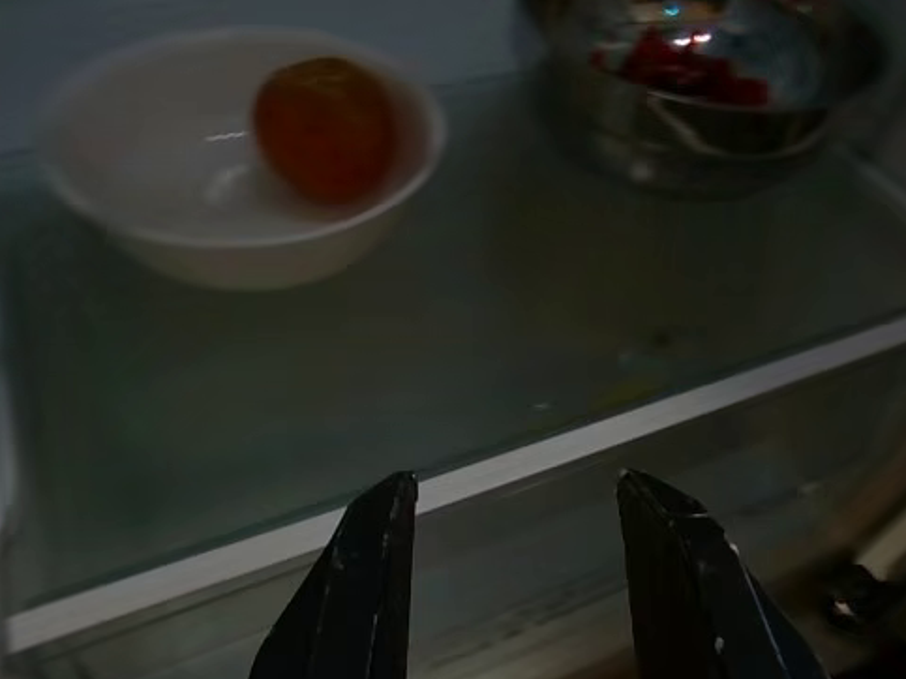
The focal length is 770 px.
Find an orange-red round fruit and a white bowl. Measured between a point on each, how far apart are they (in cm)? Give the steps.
Orange-red round fruit: at (323, 113), depth ~ 32.2 cm
White bowl: at (207, 207), depth ~ 34.0 cm
Gap in the image plane ~ 6.5 cm
Depth gap = 34.0 - 32.2 = 1.8 cm
Total distance = sqrt(gap in the image plane**2 + depth gap**2) = sqrt(6.5**2 + 1.8**2) = 6.7 cm
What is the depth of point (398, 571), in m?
0.088
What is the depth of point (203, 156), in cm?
35.1
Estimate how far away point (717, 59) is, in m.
0.388
